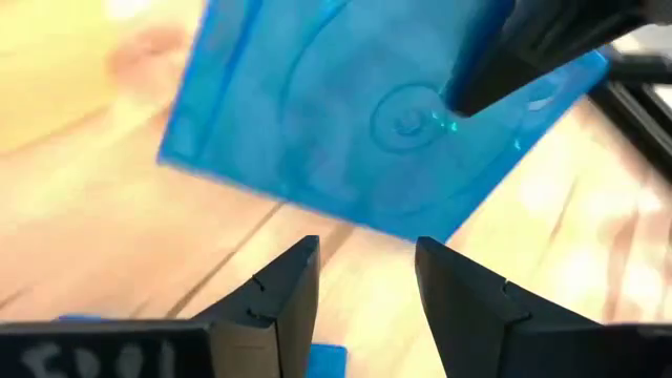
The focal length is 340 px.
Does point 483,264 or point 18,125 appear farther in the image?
point 483,264

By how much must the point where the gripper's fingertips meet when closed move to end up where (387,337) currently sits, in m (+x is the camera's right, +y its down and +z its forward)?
(0.023, 0.078, 0.116)

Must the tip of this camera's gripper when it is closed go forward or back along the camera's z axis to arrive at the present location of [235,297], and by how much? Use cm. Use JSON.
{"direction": "back", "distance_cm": 4.4}

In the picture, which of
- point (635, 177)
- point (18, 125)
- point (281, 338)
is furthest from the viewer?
point (635, 177)

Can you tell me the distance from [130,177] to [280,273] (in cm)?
16.4

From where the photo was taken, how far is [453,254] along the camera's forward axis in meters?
0.09

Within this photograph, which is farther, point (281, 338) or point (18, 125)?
point (18, 125)

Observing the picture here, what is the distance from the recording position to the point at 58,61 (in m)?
0.20

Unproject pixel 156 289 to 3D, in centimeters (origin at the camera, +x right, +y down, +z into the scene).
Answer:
(-10.0, 5.3, 18.5)

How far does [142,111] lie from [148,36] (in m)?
0.06

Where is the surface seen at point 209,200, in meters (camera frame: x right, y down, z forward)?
(-0.081, 0.005, 0.212)

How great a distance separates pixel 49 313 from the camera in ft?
0.54

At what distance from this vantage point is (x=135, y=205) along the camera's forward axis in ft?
0.64

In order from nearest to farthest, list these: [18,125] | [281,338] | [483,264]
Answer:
[281,338] → [18,125] → [483,264]

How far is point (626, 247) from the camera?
34.2 centimetres

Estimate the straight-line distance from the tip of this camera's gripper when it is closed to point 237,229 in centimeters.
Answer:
12.7

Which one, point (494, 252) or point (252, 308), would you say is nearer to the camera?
point (252, 308)

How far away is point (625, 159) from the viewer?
0.40 meters

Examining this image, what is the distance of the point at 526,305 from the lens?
6.4cm

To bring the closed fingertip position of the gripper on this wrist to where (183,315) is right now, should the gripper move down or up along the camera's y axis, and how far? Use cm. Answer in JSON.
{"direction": "down", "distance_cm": 4.9}

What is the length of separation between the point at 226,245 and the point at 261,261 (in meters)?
0.02

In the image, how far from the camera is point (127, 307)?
17.7cm

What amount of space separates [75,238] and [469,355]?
0.647ft

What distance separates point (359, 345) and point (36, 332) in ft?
0.68

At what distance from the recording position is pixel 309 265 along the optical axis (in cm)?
8.3

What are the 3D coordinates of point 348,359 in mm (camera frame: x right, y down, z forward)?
(6, 105, 212)

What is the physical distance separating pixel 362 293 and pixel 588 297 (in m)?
0.22
